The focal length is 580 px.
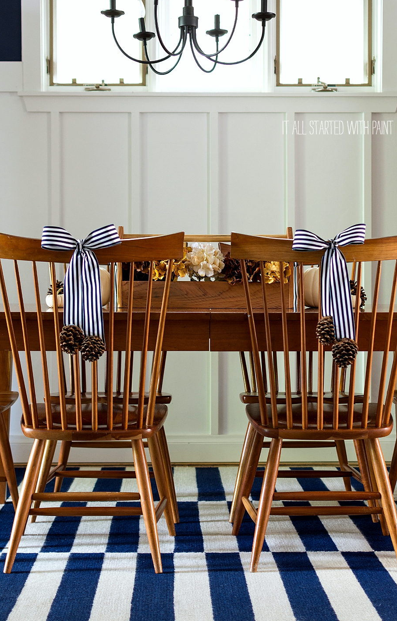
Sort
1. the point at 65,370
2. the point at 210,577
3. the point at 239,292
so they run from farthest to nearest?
the point at 65,370
the point at 239,292
the point at 210,577

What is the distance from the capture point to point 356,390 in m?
2.84

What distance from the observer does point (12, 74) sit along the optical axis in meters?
2.75

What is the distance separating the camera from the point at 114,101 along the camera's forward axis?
9.08 feet

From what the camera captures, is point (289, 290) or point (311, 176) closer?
point (289, 290)

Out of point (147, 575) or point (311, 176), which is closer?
point (147, 575)

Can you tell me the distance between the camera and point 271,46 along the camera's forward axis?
2881mm

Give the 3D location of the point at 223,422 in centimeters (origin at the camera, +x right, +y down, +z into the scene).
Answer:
(12, 54, 282)

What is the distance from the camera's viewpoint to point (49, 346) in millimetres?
1635

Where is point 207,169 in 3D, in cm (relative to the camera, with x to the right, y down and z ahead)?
(4, -68, 280)

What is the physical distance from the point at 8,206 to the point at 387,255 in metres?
1.96

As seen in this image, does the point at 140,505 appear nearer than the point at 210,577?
No

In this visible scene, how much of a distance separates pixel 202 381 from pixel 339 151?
1301 millimetres

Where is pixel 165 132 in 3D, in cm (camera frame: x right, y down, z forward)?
(-16, -86, 279)

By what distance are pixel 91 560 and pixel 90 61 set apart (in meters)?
2.35

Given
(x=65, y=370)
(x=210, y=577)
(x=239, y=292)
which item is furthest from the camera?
(x=65, y=370)

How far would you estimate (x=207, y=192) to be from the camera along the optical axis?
110 inches

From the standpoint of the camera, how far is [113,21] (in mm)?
1958

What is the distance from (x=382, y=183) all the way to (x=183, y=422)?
152 cm

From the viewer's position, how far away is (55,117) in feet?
9.04

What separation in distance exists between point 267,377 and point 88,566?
1.13m

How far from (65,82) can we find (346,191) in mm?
1506

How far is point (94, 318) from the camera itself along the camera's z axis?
1.43 m
